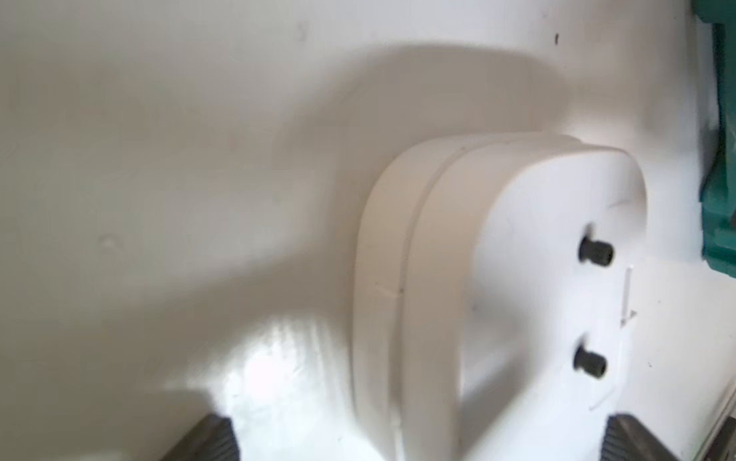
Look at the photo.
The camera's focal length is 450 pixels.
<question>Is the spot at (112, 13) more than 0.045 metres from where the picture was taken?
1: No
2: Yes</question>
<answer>2</answer>
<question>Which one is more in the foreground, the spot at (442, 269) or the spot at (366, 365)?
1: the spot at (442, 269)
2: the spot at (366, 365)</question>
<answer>1</answer>
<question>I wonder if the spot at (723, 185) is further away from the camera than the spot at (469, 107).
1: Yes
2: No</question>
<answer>1</answer>
